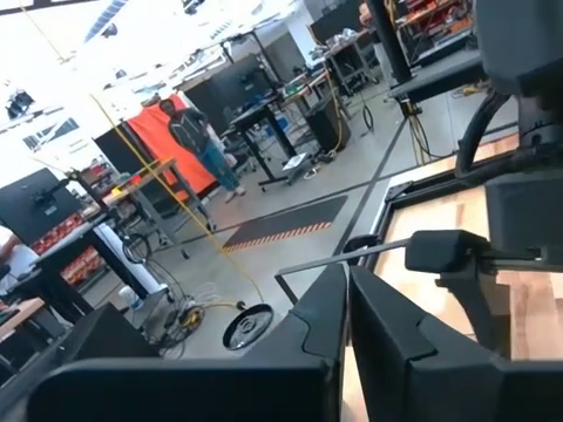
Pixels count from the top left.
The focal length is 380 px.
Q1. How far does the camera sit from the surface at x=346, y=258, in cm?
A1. 39.4 cm.

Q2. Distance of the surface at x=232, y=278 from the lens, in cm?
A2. 324.3 cm.

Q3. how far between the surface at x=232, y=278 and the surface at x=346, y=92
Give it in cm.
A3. 374.7 cm.

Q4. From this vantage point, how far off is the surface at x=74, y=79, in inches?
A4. 195.4 in.

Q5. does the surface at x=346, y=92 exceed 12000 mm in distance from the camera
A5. No.

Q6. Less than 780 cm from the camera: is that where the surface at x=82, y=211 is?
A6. Yes.

